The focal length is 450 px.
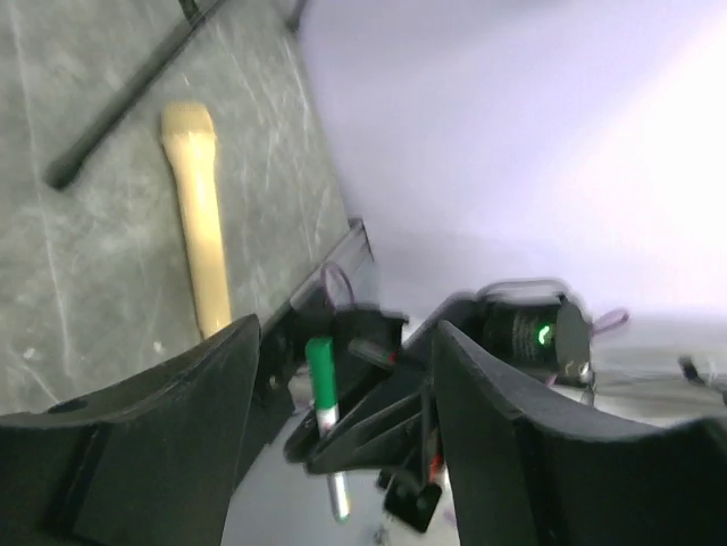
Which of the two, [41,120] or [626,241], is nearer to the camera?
[41,120]

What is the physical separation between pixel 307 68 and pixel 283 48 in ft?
0.206

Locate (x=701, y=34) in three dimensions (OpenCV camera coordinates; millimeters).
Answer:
(406, -288, 527)

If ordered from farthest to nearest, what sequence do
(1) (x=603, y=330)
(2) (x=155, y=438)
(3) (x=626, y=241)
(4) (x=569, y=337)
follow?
(1) (x=603, y=330) > (3) (x=626, y=241) > (4) (x=569, y=337) > (2) (x=155, y=438)

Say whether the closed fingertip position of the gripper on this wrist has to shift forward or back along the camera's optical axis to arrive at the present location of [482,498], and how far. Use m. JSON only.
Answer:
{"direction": "back", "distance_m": 0.062}

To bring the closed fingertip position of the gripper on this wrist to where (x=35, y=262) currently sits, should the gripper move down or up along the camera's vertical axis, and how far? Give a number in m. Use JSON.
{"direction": "up", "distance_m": 0.027}

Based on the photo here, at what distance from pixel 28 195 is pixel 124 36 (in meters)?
0.170

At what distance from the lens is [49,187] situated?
1.052ft

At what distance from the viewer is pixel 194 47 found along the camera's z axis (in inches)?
18.00

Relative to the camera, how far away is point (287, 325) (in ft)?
1.864

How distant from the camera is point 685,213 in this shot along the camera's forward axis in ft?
2.121

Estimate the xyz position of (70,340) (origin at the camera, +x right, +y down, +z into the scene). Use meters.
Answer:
(-0.218, 0.048, 0.330)

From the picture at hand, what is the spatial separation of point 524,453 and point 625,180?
2.301 feet

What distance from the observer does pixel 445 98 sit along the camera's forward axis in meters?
0.654

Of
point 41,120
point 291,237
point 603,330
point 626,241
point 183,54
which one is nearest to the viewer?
point 41,120

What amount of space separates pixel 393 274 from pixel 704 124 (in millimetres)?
519

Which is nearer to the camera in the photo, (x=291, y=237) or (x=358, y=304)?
(x=291, y=237)

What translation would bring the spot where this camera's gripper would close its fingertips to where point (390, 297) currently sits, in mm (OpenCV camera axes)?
(62, 25, 741)

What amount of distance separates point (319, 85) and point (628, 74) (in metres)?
0.432

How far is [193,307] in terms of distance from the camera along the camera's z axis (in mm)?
442

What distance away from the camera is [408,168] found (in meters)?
0.730

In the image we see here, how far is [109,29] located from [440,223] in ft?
1.778

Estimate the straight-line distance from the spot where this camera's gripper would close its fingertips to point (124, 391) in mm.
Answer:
77

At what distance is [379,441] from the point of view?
0.851ft

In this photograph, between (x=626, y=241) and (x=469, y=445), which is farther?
(x=626, y=241)

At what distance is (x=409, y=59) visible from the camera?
25.27 inches

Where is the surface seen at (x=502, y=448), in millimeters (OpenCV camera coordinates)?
(24, 29, 74)
